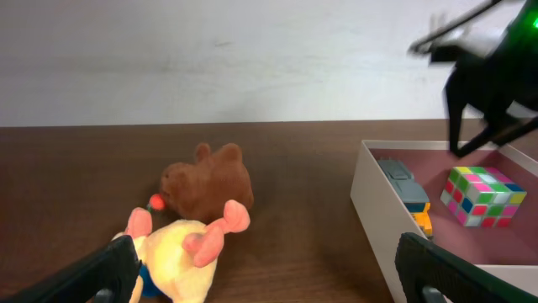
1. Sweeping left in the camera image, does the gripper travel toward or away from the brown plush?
toward
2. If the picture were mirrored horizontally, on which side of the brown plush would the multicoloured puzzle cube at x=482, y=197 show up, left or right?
left
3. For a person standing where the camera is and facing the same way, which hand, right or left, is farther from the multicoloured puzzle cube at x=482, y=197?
left
